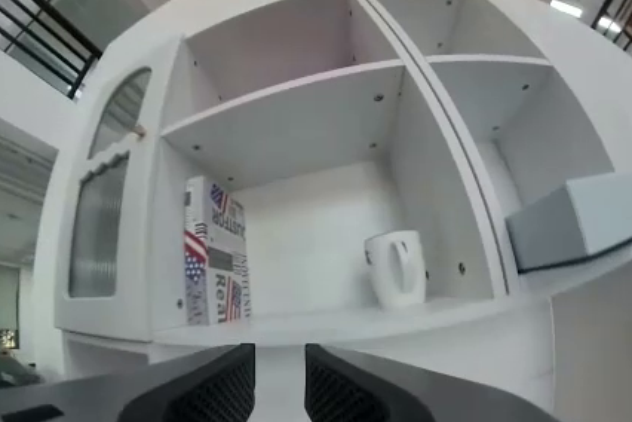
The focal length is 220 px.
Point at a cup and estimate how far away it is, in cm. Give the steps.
Location: (396, 268)
Edges: (369, 275), (425, 264)
Span in pixels = √((425 - 369)² + (275 - 264)²) = 57 px
Real span ≈ 7.2 cm
Distance from the camera = focal length · real span / span in pixels = 220 · 7.2 / 57 = 27.8 cm
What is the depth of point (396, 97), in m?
0.305
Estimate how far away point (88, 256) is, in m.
0.319
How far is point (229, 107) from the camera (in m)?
0.306
